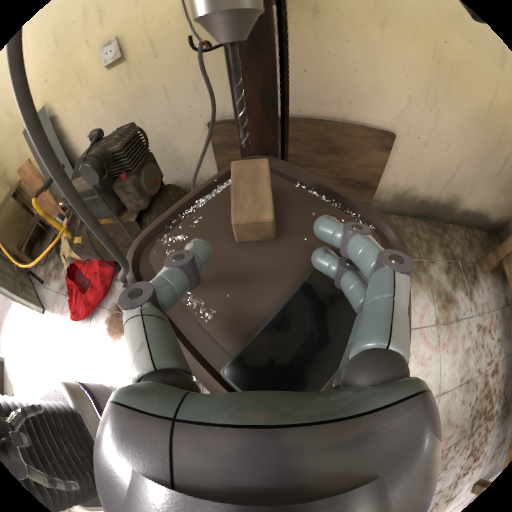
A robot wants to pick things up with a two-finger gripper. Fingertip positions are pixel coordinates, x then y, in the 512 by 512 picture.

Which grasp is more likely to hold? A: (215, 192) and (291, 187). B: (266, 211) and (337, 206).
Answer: A

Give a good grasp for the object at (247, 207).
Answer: [[224, 208], [282, 202]]

